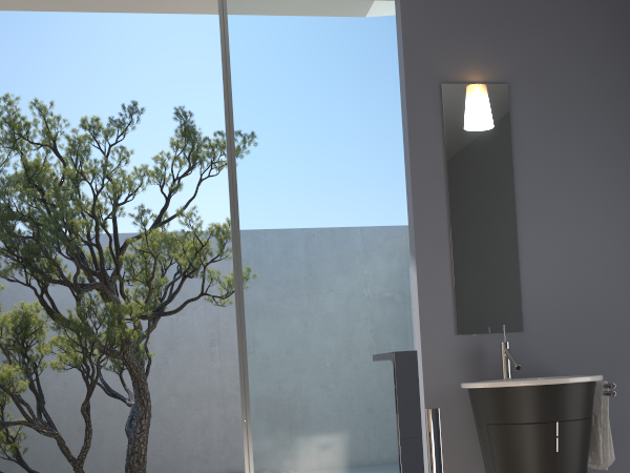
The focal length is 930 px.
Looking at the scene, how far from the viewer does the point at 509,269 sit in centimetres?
471

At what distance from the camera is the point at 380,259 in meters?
4.74

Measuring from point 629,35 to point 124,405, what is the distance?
6.92m

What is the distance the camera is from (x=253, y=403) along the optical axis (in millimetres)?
4522

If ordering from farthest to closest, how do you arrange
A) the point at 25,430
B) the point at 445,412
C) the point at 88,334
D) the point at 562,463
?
the point at 25,430, the point at 88,334, the point at 445,412, the point at 562,463

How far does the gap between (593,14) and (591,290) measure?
4.76ft

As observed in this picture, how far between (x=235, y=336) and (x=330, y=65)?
5.96 meters

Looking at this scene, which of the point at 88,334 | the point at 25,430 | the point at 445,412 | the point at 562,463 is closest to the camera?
the point at 562,463

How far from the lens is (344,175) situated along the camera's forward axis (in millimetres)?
4781

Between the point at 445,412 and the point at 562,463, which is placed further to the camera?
the point at 445,412

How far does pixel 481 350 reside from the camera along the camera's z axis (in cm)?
463

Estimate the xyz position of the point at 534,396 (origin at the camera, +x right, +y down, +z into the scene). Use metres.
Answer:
(0.95, 0.69, 3.94)

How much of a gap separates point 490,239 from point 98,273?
3.44 meters

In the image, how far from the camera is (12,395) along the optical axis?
674 centimetres

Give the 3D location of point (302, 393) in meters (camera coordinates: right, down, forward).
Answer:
(-0.06, 0.78, 4.57)

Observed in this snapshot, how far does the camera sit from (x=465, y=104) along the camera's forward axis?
4.81 m

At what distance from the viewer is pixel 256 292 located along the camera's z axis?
461 centimetres

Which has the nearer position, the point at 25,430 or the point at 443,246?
the point at 443,246

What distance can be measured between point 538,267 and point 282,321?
1337 millimetres

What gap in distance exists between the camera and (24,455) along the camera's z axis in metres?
9.84

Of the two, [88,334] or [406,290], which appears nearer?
[406,290]

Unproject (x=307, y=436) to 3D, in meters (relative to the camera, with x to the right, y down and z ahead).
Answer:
(-0.04, 0.99, 4.54)

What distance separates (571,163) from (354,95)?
1178 mm
